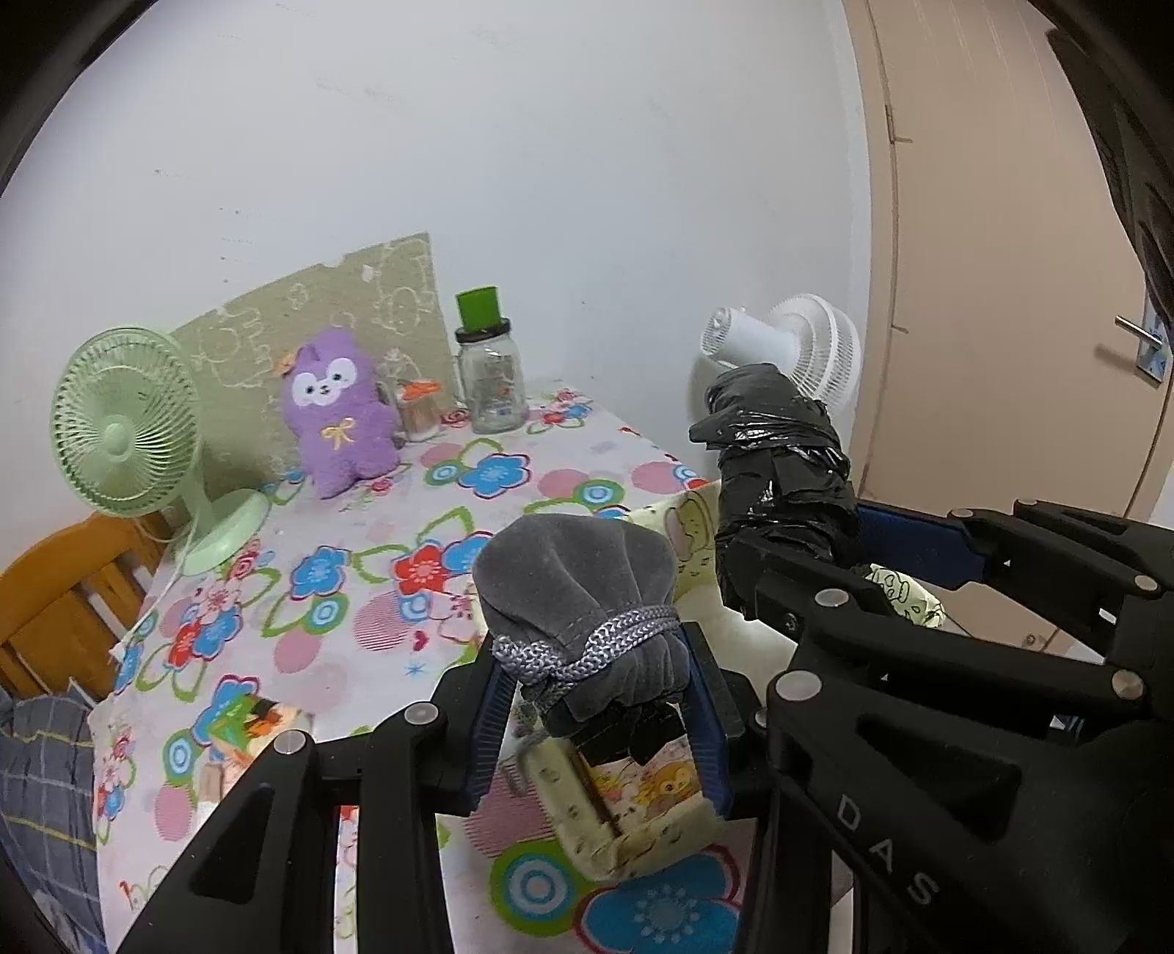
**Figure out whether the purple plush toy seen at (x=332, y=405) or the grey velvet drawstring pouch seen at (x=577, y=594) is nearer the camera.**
That would be the grey velvet drawstring pouch.

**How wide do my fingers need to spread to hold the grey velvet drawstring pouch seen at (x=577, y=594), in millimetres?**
47 millimetres or so.

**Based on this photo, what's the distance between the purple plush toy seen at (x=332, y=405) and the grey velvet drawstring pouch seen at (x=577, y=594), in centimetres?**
52.1 centimetres or so.

